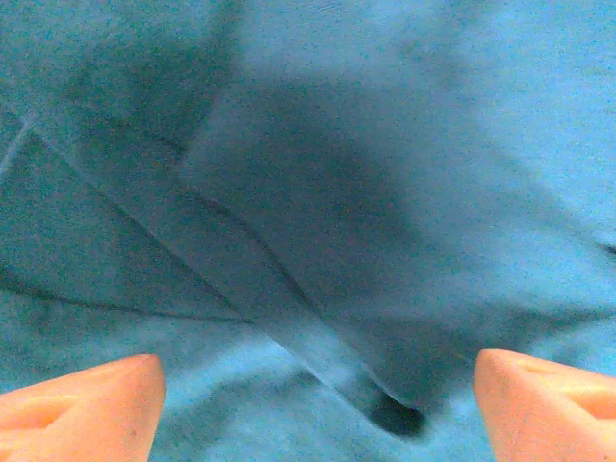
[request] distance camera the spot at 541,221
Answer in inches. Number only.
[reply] 5.7
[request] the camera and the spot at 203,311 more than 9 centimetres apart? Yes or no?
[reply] yes
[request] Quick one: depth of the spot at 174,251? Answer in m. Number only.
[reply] 0.124
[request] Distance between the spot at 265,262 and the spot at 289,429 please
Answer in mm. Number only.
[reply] 62
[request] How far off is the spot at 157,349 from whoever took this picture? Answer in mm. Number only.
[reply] 127
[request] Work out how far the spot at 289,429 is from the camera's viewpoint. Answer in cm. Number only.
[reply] 13.5
